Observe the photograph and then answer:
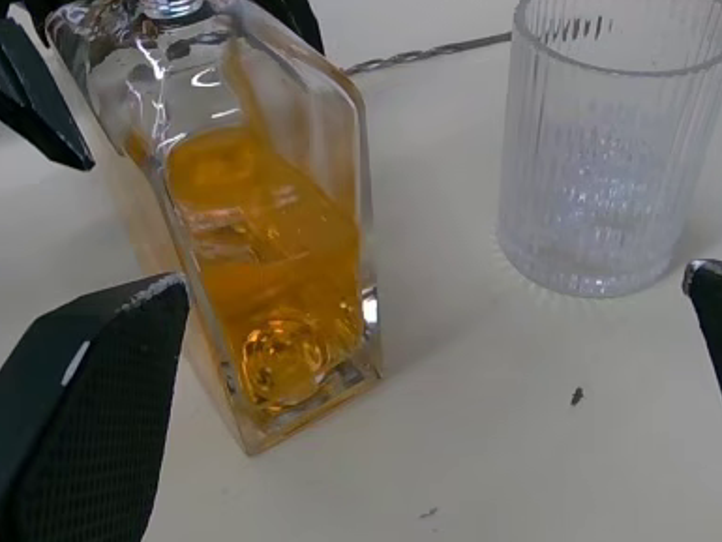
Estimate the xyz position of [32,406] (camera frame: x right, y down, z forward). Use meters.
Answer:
(-0.028, 0.012, 0.064)

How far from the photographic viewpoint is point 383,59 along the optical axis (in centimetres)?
37.4

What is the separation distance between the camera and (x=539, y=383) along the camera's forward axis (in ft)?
0.786

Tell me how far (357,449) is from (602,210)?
10.6 cm

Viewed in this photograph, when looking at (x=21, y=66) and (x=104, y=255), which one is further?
(x=104, y=255)

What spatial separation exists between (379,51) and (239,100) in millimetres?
233

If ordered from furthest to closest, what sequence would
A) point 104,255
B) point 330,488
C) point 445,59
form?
point 445,59 > point 104,255 > point 330,488

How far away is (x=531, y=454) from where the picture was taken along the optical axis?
22.2 centimetres

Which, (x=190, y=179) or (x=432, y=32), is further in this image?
(x=432, y=32)

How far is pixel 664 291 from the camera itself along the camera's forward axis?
0.862ft

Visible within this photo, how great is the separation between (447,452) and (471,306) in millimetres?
58

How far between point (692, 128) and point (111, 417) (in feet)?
0.620

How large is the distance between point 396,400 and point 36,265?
0.500 feet

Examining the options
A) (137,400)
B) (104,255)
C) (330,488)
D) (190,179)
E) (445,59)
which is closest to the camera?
(137,400)

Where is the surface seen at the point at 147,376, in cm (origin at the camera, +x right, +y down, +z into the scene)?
(-2.4, 1.2, 8.4)

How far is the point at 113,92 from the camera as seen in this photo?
165 millimetres

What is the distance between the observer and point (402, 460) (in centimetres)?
22.4

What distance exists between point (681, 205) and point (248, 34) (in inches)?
5.96

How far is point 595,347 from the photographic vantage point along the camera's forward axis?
9.76 inches

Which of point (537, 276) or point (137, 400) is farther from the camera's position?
point (537, 276)

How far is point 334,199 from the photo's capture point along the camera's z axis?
18.5 centimetres

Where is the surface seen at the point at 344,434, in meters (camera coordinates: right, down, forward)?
(-0.005, 0.050, 0.232)

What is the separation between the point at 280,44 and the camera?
16.8cm
